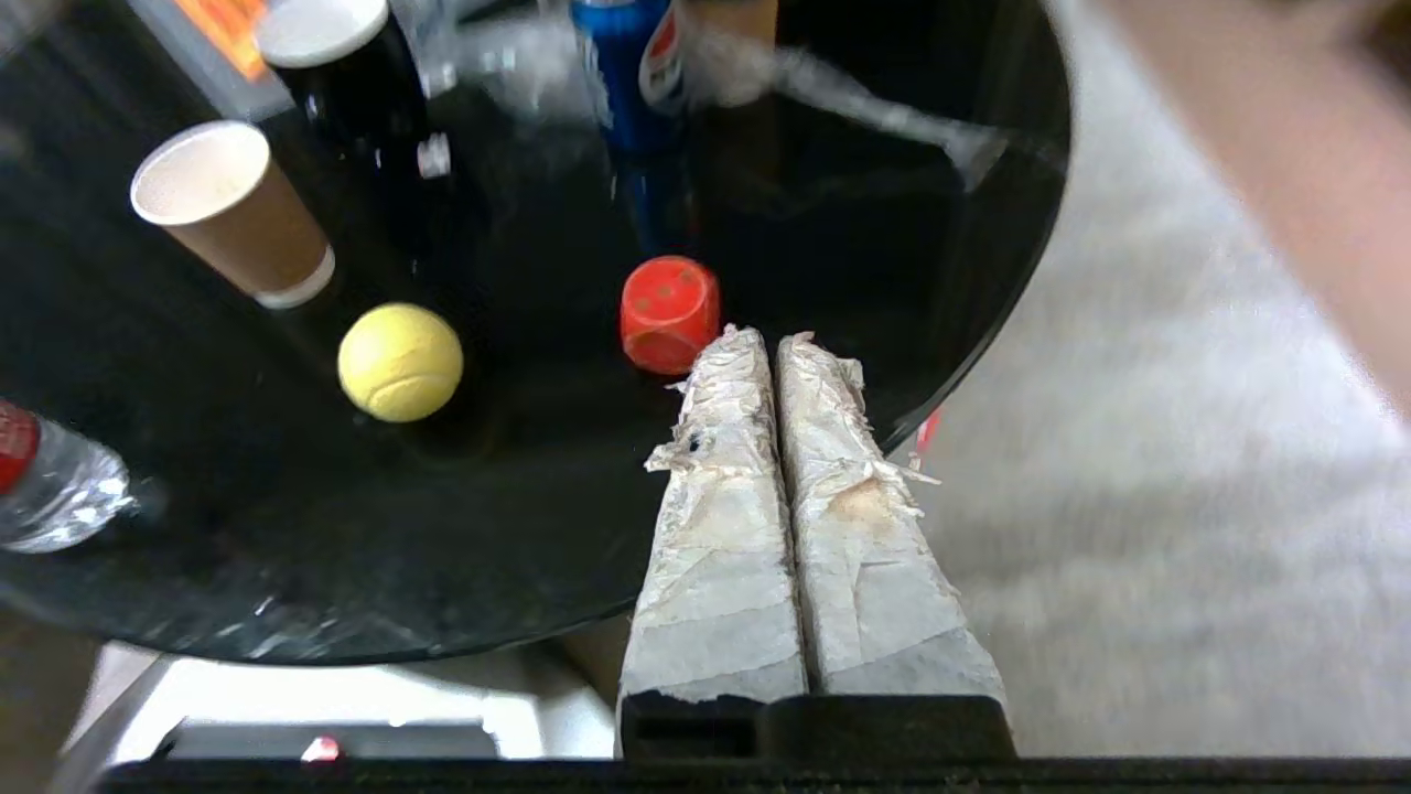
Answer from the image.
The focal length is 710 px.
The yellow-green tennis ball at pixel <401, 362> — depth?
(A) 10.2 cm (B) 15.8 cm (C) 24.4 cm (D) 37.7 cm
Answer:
D
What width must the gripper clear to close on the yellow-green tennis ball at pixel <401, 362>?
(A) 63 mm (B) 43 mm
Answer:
A
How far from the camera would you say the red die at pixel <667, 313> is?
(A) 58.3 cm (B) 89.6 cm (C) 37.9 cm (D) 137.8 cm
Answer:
C
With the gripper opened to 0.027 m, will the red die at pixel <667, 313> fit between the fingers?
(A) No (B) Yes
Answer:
A
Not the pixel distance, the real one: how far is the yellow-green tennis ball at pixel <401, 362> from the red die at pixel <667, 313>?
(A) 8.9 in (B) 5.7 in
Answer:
B
